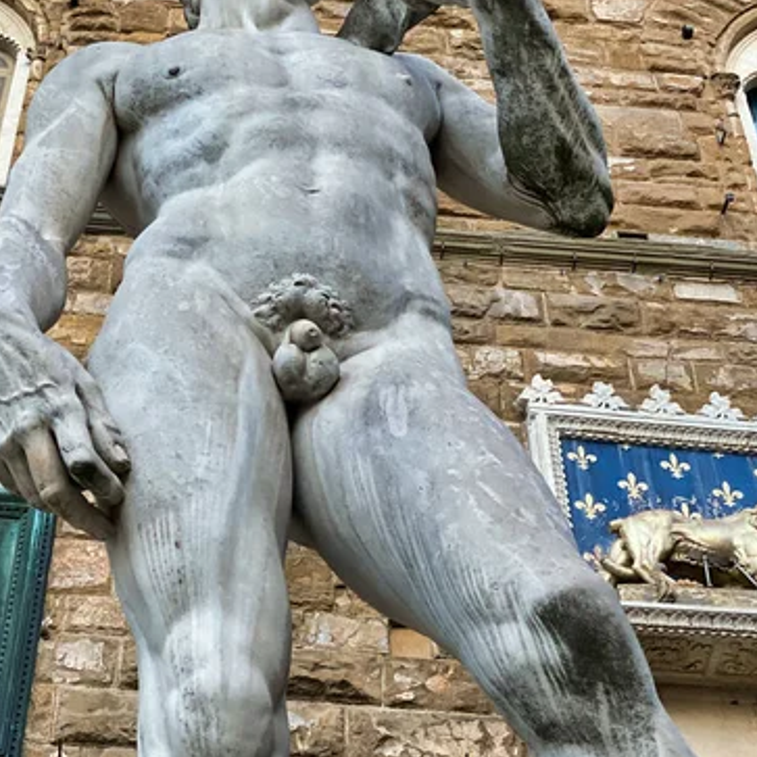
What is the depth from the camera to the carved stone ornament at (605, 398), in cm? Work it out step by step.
Edges: (584, 394), (628, 407)
Actual size across the line of sight ≈ 15.1 cm
Size in the image = √((628 - 584)² + (407 - 394)²) = 46 px
Focal length ≈ 1580 px
Depth = focal length × actual size / size in the image = 1580 × 15.1 / 46 = 518.7 cm
